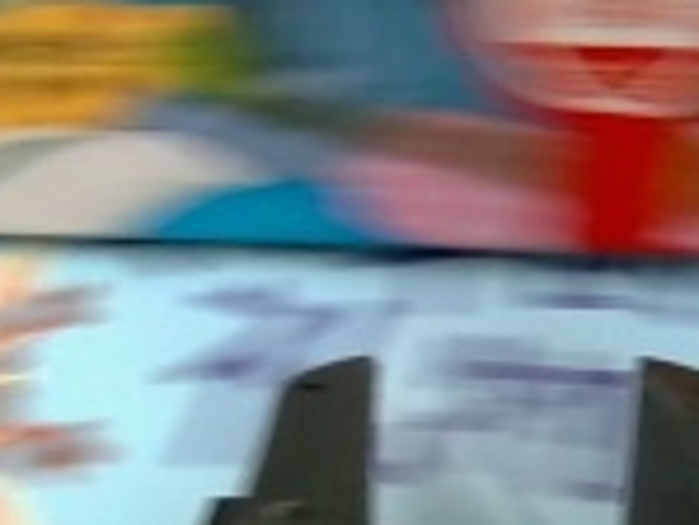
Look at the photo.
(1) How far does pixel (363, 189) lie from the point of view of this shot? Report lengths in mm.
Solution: 136 mm
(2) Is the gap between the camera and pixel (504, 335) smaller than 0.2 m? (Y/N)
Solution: Y
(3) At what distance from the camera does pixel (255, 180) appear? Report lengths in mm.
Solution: 140 mm
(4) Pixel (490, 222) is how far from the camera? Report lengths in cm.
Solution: 14.4 cm
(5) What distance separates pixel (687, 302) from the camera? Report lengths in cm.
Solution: 13.8 cm
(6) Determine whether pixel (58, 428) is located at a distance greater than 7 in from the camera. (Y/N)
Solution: N
